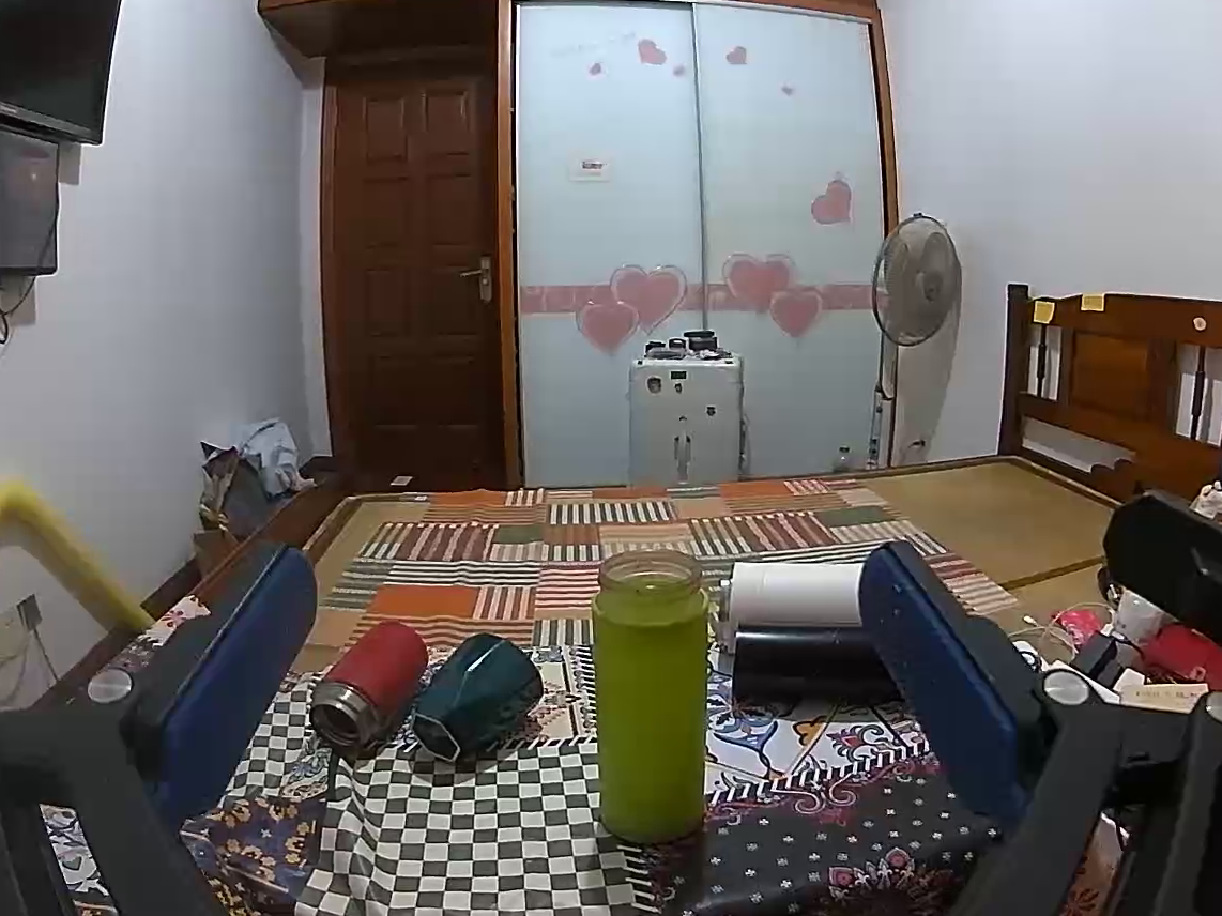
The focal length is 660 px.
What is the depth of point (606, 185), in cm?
240.0
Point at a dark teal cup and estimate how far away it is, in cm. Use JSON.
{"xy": [479, 698], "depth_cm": 40.6}
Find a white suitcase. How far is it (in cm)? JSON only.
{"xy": [685, 417], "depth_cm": 208.6}
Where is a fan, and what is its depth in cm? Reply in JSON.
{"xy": [916, 284], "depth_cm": 193.8}
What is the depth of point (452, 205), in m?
2.928
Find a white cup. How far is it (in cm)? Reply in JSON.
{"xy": [794, 594], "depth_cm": 50.7}
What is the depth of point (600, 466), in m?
2.504
